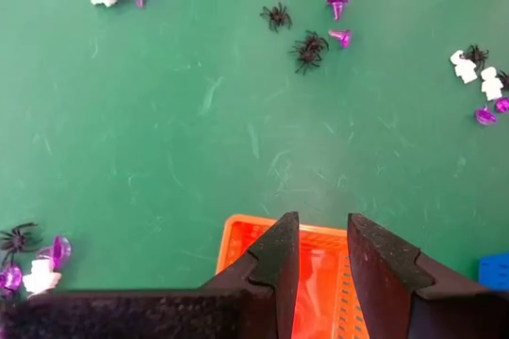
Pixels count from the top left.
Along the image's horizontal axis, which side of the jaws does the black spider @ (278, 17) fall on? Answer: left
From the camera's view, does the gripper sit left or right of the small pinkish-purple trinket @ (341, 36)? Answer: left
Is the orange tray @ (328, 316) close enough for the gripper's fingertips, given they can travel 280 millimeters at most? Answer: yes
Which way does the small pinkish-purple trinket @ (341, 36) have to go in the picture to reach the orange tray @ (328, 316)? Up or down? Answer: down
